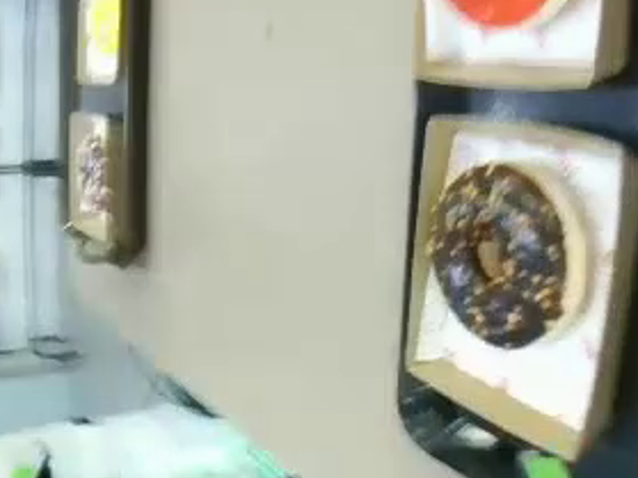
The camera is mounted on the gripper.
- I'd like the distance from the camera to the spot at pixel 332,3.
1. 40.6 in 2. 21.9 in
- 2
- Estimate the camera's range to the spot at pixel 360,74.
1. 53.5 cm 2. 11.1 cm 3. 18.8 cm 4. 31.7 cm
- 1
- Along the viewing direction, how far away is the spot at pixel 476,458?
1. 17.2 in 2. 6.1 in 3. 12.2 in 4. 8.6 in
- 1
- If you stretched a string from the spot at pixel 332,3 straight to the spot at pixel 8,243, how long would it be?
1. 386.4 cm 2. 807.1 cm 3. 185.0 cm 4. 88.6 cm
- 1
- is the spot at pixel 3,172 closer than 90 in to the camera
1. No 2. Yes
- 1
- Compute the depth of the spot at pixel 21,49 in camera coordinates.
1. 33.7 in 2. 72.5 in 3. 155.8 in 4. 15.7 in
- 3
